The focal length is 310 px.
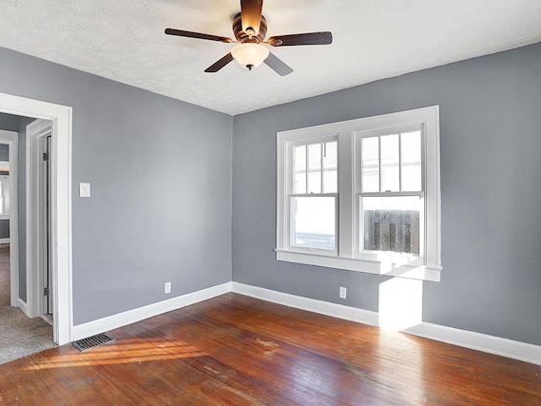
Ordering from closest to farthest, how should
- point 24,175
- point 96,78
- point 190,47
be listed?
point 190,47 → point 96,78 → point 24,175

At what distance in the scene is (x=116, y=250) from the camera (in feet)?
10.9

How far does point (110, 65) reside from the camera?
116 inches

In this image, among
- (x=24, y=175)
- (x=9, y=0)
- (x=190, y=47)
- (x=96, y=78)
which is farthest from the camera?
(x=24, y=175)

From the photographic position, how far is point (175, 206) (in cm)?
391

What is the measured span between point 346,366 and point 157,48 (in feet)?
9.97

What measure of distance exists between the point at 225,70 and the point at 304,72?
776 millimetres

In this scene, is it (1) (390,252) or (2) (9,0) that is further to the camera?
(1) (390,252)

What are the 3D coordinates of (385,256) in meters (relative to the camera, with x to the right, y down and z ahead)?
(1.22, 0.57, 3.31)

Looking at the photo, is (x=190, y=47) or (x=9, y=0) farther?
(x=190, y=47)

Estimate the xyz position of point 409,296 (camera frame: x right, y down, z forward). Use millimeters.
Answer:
(1385, 929, 3097)

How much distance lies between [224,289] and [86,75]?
309cm

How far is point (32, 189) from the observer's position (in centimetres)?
365

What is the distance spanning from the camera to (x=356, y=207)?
137 inches

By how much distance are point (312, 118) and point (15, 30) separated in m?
2.83

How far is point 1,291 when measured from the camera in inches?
183

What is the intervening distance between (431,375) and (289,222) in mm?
2259

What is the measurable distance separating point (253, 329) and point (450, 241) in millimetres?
2124

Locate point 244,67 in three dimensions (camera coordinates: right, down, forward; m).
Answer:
(-0.18, -0.96, 2.23)

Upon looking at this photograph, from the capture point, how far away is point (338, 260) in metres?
3.59

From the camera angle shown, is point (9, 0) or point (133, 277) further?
point (133, 277)

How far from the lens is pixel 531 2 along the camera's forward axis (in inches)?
78.0

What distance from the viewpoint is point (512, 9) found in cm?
205
